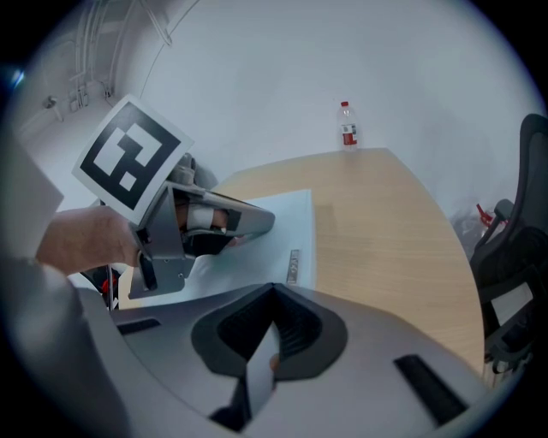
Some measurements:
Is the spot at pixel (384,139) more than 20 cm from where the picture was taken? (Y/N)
Y
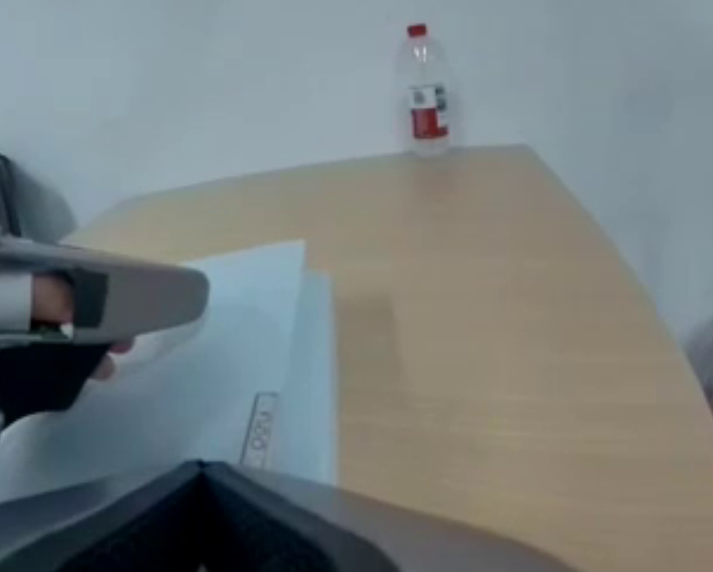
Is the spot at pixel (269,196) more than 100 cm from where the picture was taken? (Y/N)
N
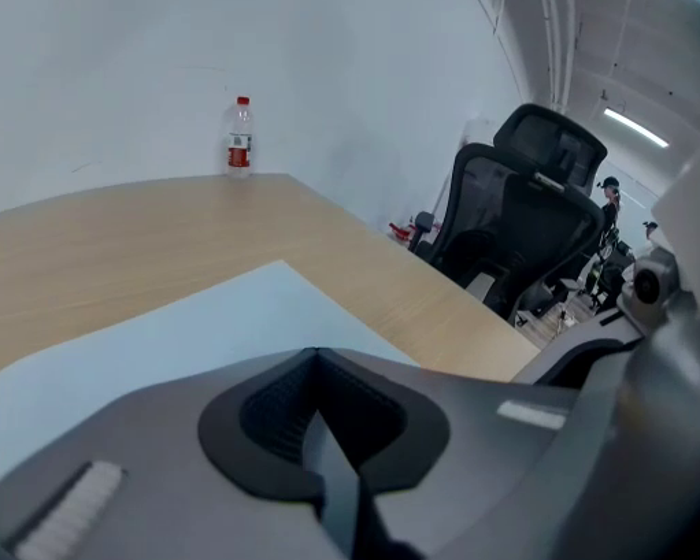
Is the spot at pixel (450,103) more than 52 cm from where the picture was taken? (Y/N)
Y
